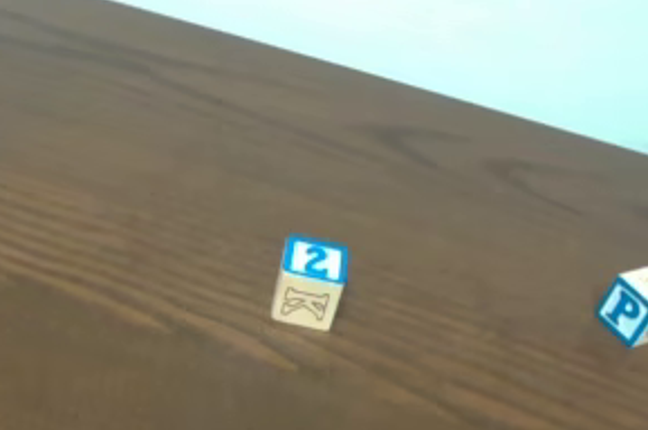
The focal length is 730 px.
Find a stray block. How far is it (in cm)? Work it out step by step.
Position in the image: (310, 283)
Endpoints: (301, 326), (321, 241)
Apparent size = √((321 − 301)² + (326 − 241)²) = 87 px
Physical size ≈ 4.1 cm
Distance from the camera = focal length × physical size ÷ apparent size = 730 × 4.1 ÷ 87 = 34.4 cm
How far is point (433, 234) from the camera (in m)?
0.432
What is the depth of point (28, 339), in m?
0.308
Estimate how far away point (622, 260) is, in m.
0.452
